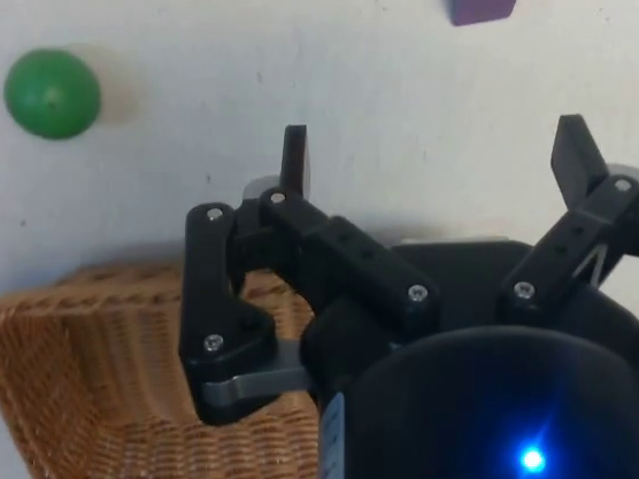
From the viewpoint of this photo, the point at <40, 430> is 44 centimeters away.
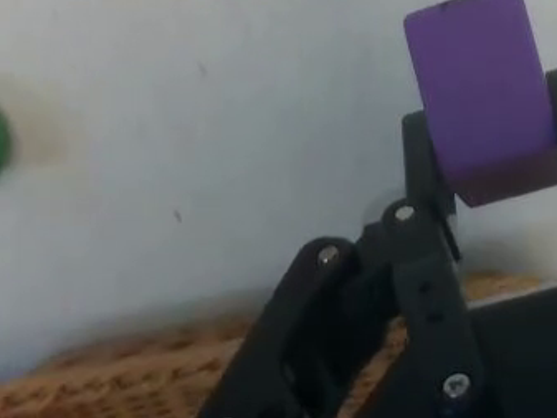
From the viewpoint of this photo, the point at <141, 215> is 43 centimeters away.
